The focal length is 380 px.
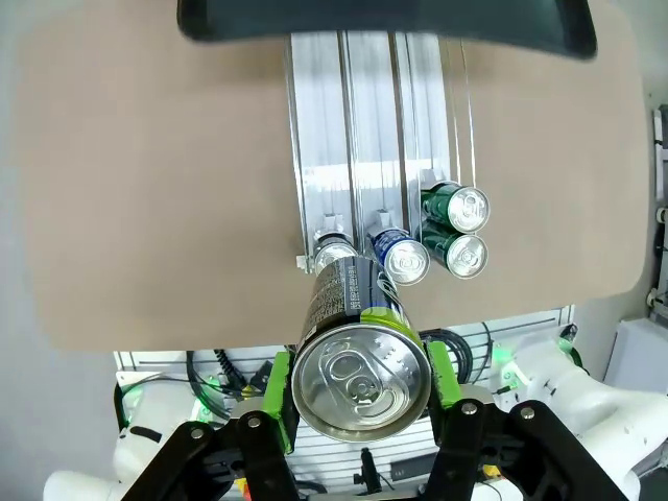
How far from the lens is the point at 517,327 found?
76.8cm

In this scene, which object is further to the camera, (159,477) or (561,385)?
(561,385)

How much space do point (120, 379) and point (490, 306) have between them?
2.490ft

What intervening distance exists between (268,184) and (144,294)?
0.261 metres

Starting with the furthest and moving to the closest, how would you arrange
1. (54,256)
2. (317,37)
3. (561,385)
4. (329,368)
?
(561,385) → (54,256) → (317,37) → (329,368)

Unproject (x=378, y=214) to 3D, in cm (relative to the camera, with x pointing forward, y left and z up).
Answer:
(51.1, -6.1, 5.5)

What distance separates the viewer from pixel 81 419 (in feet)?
5.143

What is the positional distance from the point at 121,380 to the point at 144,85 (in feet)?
1.992

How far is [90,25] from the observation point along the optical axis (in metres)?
0.431

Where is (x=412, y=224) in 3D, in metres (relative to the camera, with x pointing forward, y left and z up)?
(0.533, -0.113, 0.043)

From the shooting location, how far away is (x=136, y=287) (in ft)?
1.750

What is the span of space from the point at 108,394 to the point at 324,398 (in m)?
1.913

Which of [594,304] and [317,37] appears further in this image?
[594,304]

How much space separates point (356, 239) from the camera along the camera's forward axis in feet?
1.748

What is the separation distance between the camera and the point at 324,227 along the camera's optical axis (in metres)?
0.525

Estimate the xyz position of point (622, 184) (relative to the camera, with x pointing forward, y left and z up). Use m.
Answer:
(0.559, -0.548, 0.134)

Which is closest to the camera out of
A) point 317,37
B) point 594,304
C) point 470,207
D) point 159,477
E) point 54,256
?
point 159,477

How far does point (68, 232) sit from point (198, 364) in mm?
372

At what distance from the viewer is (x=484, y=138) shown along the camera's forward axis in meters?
0.522

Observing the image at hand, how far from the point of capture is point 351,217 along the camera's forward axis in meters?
0.526

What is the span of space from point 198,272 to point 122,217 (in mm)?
147

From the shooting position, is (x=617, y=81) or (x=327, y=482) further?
(x=327, y=482)

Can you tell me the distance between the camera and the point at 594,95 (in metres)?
0.518
